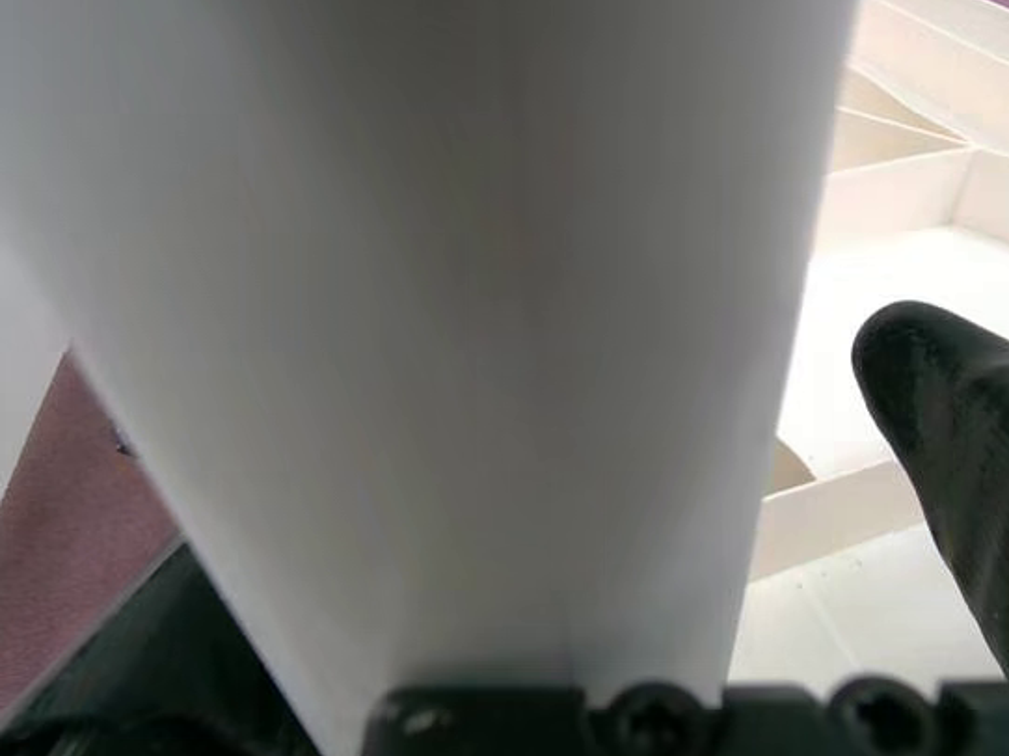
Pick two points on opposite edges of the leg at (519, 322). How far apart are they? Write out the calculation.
Real size: about 5.7 cm
Opposite edges: (64, 322), (795, 322)
Size in pixels = 795 - 64 = 731 px
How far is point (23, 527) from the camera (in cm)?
18.1
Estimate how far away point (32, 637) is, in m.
0.16
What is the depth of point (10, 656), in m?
0.16
